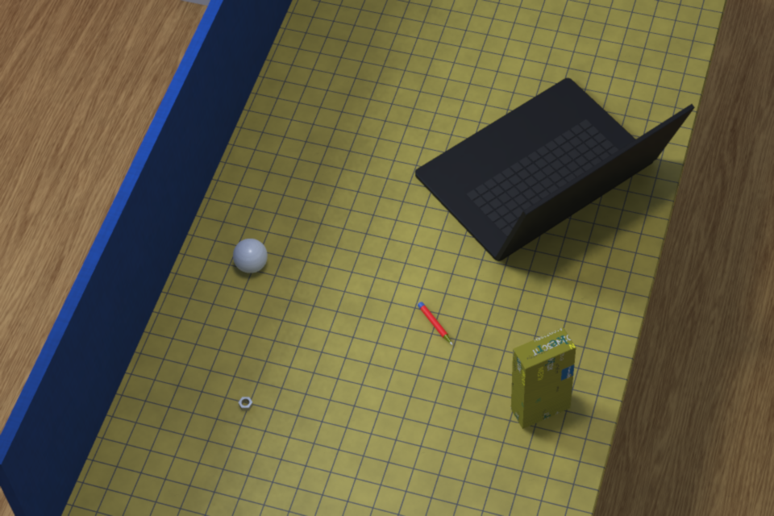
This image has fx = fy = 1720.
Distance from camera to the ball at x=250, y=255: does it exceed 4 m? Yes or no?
no
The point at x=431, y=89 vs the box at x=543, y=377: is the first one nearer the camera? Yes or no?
no
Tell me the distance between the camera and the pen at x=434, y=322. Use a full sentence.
Seen from the camera, the pen at x=434, y=322 lies at a depth of 2.76 m.
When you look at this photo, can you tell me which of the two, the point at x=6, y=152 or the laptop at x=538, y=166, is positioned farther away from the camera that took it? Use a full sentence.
When the point at x=6, y=152 and the laptop at x=538, y=166 are compared by camera distance, the farther is the point at x=6, y=152.
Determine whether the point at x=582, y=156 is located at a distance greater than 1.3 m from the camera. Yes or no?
yes
